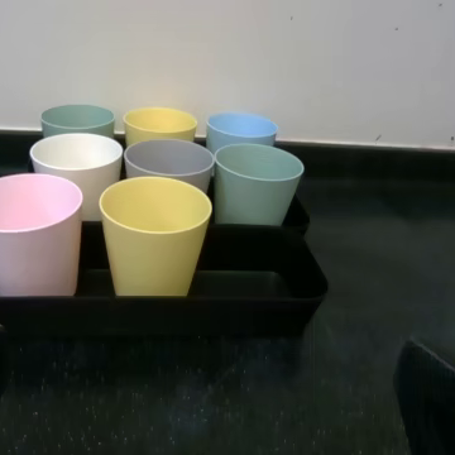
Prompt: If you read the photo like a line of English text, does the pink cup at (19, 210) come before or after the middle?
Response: Before.

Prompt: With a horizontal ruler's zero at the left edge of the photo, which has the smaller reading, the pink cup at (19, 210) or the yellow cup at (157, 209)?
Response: The pink cup.

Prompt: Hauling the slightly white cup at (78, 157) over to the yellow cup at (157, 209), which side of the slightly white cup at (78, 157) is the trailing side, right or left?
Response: Left.

